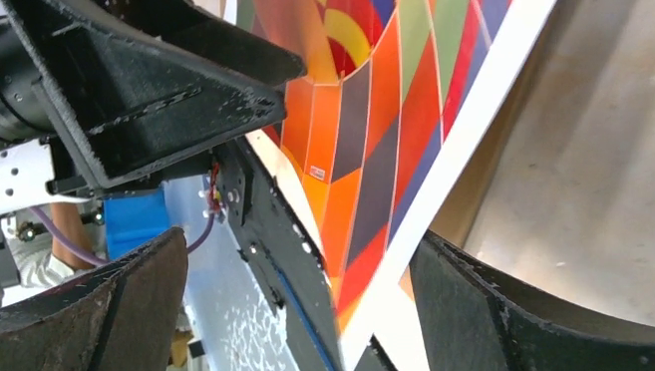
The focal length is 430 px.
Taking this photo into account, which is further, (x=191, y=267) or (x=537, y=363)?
(x=191, y=267)

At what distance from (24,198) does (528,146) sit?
0.411m

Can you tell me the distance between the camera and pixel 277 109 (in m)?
0.177

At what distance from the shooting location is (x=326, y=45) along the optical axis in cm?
23.7

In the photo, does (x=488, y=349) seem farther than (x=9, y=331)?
Yes

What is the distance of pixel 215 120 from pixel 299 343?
0.236 metres

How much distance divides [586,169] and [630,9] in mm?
45

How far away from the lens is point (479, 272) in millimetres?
104

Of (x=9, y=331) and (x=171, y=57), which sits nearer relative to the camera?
(x=9, y=331)

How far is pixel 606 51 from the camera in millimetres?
121

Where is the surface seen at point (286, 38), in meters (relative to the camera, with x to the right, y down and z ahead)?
(-0.027, -0.096, 0.278)

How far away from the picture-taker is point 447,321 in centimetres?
11.3

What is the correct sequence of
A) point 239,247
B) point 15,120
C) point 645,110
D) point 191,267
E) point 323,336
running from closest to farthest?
point 645,110
point 15,120
point 323,336
point 239,247
point 191,267

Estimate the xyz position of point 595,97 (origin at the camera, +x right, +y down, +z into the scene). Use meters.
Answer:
(0.077, -0.025, 0.125)

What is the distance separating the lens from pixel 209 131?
0.591 feet

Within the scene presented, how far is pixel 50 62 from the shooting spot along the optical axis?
0.512ft

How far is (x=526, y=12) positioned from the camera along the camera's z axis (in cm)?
12.1

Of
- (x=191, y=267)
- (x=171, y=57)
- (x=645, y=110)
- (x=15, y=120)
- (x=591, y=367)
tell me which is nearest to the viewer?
(x=591, y=367)

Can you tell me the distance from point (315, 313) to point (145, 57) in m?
0.226

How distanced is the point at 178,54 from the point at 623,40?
14.7cm

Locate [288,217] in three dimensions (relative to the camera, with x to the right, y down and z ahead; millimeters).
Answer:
(-31, 25, 338)

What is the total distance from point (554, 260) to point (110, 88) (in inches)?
7.03

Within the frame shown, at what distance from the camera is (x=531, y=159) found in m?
0.147
